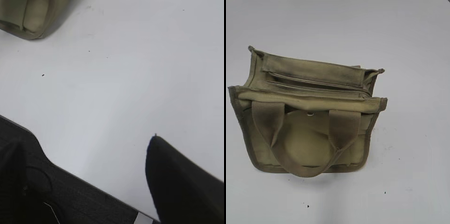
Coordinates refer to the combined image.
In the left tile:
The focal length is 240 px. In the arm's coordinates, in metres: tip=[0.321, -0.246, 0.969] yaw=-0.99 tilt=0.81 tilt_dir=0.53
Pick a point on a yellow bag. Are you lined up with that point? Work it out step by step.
Yellow bag: pixel (15, 16)
Where the gripper would land if it went straight down: (71, 199)
Gap right in the image ≈ -0.088 m
Gap up in the image ≈ 0.228 m
Image right, in the arm's axes = (cos(yaw), sin(yaw)) = (cos(-0.99), sin(-0.99)) = (0.549, -0.836)
Image up, in the arm's axes = (-sin(yaw), cos(yaw)) = (0.836, 0.549)
Move = gap right × image right + gap up × image up = -0.088 × (0.549, -0.836) + 0.228 × (0.836, 0.549) = (0.142, 0.199) m
Target = tip + move = (0.321, -0.246) + (0.142, 0.199) = (0.463, -0.047) m
Distance to move = √(0.142² + 0.199²) = 0.244 m
Lined up (within 0.02 m)? 0.244 ≥ 0.02, so no
